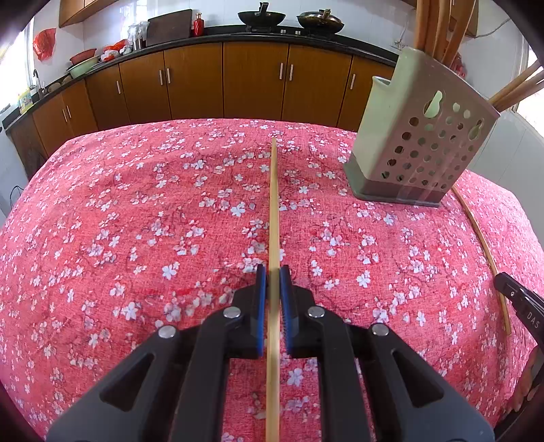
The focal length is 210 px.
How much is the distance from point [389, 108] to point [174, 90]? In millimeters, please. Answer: Approx. 1409 mm
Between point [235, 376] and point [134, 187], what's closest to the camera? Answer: Point [235, 376]
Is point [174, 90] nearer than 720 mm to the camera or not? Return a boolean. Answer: False
